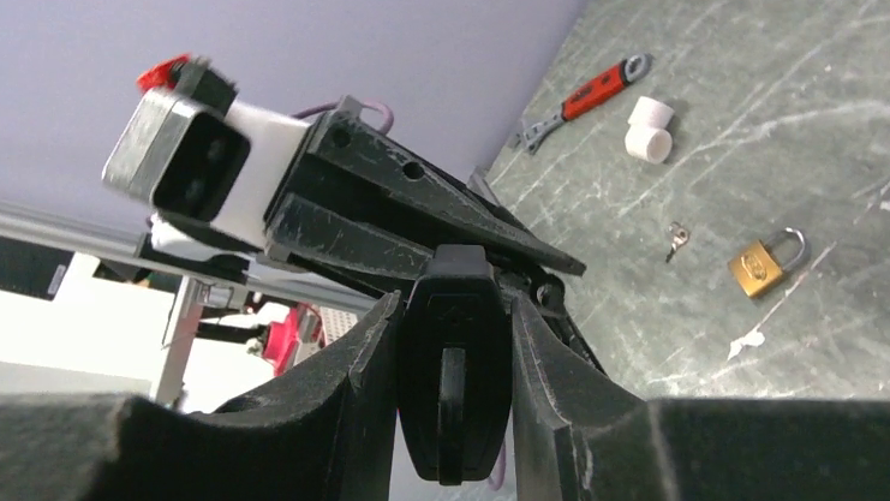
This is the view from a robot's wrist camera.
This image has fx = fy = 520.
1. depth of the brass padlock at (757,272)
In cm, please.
39.5 cm.
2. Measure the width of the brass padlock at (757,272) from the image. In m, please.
0.032 m.
